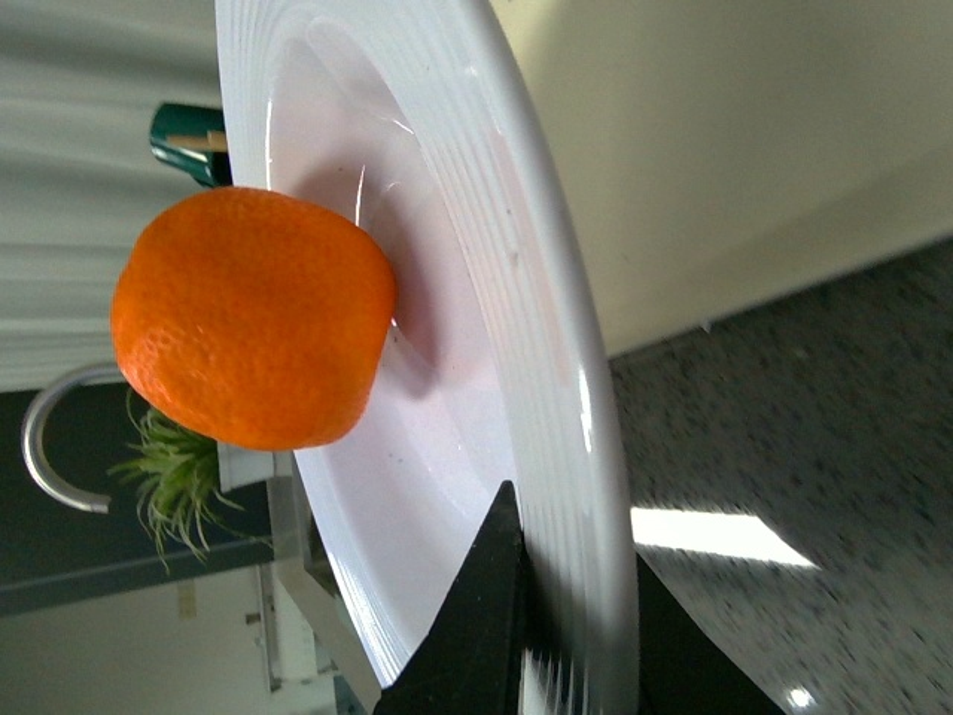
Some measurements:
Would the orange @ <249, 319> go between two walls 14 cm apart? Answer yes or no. Yes.
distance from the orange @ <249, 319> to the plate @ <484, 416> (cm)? 6.1 cm.
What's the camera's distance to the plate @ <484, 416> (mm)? 152 mm.
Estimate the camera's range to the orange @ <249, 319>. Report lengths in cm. 13.3 cm.
